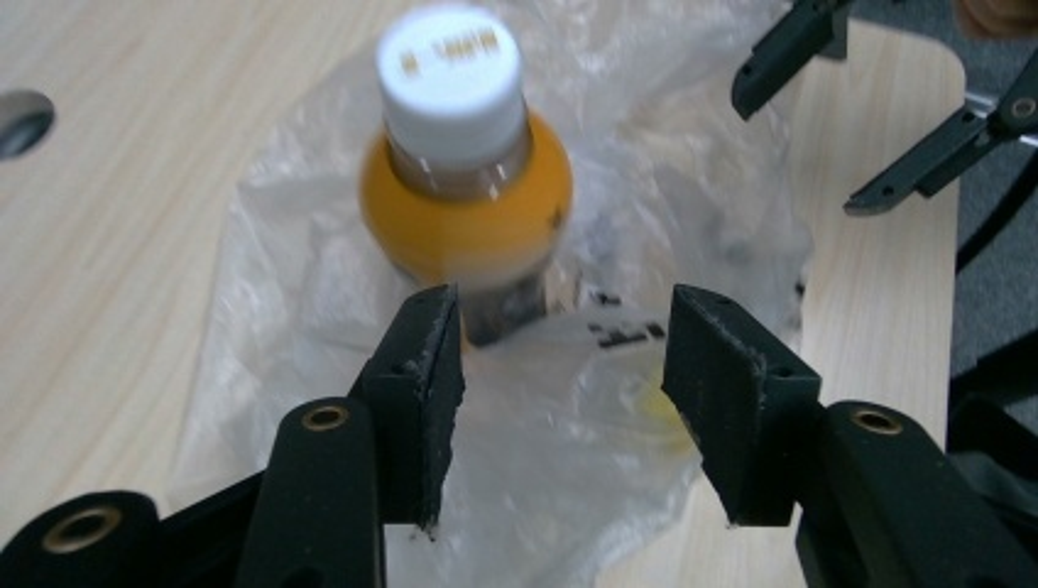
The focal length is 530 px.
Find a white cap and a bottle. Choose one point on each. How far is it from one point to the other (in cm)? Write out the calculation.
White cap: at (449, 57), depth ≈ 10.7 cm
Bottle: at (466, 177), depth ≈ 12.1 cm
Gap in the image plane ≈ 2.1 cm
Depth gap = 12.1 − 10.7 = 1.4 cm
Total distance = √(gap in the image plane² + depth gap²) = √(2.1² + 1.4²) = 2.5 cm
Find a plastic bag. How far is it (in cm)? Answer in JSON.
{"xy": [625, 94], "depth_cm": 28.0}
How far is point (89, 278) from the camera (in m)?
0.264
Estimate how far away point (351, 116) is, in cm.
26.2
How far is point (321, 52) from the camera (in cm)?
31.9
